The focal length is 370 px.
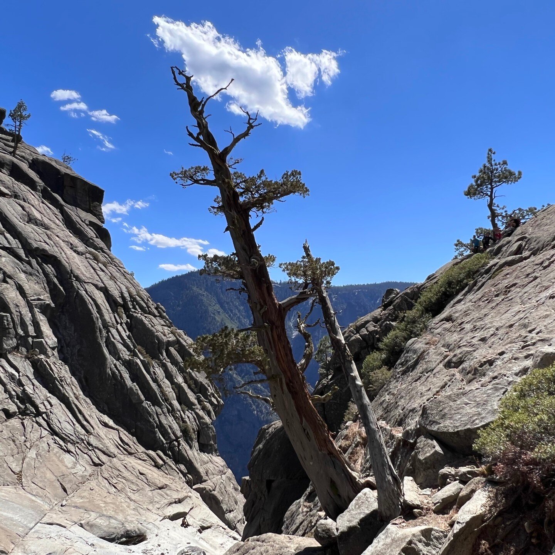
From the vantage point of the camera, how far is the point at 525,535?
4.50 metres

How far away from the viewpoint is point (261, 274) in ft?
35.4

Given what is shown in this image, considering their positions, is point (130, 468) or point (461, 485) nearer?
point (461, 485)

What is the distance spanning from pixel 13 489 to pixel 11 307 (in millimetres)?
16678

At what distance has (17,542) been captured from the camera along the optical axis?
1755 cm

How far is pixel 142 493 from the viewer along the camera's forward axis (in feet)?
100

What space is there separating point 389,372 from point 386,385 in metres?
1.50

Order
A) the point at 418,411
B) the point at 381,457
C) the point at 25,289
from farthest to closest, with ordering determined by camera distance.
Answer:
the point at 25,289 → the point at 418,411 → the point at 381,457

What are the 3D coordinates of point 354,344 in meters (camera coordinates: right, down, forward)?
(4.98, 4.33, 24.06)

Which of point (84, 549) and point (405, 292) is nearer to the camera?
point (84, 549)

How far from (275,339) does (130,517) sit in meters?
23.7

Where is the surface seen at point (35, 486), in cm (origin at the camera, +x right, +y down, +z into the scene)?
(-1641, 1414, 2516)

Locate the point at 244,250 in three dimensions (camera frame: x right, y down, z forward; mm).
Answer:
(-953, -795, 10867)

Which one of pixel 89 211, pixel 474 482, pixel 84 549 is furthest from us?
pixel 89 211

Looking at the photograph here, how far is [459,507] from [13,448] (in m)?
31.3

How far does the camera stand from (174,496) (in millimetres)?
31891

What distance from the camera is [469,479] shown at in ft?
22.5

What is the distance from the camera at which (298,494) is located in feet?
57.5

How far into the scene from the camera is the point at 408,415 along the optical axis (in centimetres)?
1089

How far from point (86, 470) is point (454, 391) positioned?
99.3 ft

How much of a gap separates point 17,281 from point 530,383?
42542mm

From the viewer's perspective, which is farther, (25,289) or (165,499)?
(25,289)

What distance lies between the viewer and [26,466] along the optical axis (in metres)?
26.2
